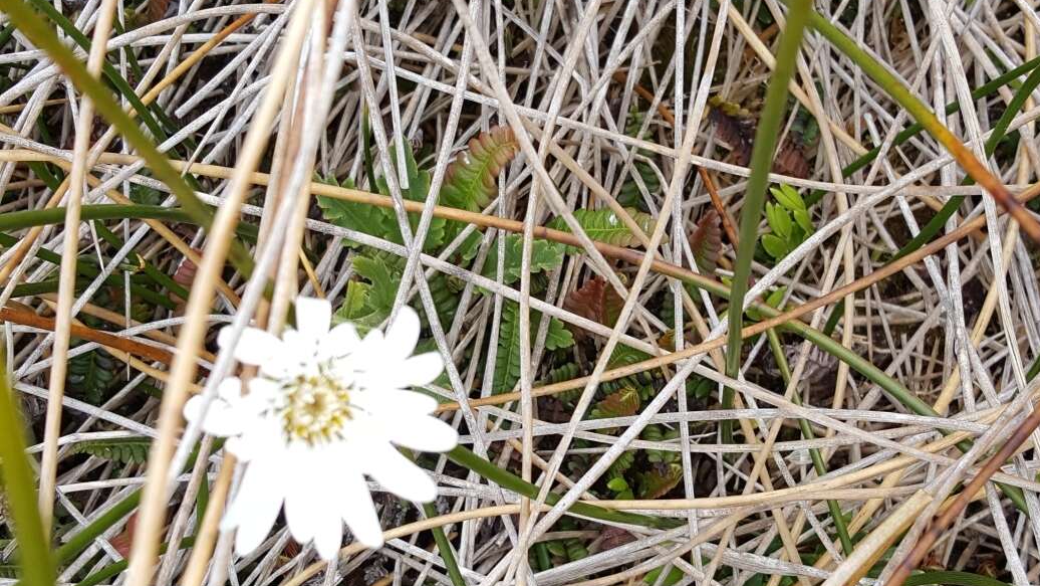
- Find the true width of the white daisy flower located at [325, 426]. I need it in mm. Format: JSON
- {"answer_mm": 28}
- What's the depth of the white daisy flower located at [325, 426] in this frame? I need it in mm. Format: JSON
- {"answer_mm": 150}
